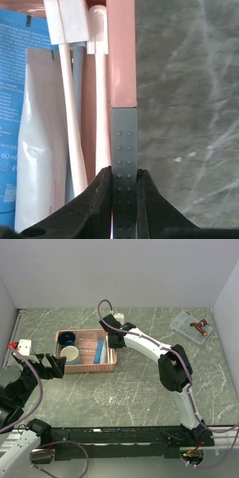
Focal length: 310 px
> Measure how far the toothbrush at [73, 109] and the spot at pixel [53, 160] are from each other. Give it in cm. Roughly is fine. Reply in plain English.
The distance from the toothbrush at [73, 109] to the spot at pixel [53, 160] is 3 centimeters.
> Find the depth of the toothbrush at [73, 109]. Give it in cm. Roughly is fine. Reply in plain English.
From the look of it, the toothbrush at [73, 109] is 18 centimeters from the camera.
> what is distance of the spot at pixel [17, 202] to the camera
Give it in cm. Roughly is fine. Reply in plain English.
The distance between the lens and the spot at pixel [17, 202] is 20 centimeters.
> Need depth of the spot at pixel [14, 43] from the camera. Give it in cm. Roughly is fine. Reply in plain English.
In this image, the depth of the spot at pixel [14, 43] is roughly 19 centimeters.
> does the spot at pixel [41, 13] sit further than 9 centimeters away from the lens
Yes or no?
yes
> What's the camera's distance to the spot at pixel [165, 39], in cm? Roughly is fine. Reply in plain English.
The distance between the lens and the spot at pixel [165, 39] is 20 centimeters.
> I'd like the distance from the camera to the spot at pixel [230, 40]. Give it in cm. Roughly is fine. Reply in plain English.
The spot at pixel [230, 40] has a depth from the camera of 20 centimeters.
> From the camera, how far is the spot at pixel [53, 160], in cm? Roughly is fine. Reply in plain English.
The distance from the camera to the spot at pixel [53, 160] is 18 centimeters.
